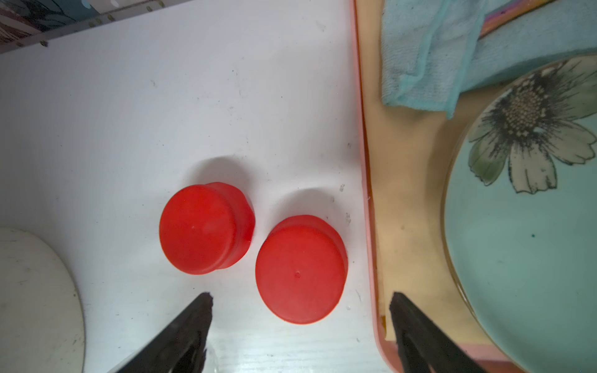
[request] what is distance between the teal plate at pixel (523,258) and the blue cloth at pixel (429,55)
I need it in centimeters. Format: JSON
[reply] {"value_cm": 14.4}
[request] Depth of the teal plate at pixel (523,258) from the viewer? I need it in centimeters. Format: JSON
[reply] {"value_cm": 14.0}
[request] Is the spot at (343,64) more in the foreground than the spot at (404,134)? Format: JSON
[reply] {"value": false}
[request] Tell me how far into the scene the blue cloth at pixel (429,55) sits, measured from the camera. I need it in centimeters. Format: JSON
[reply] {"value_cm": 14.8}
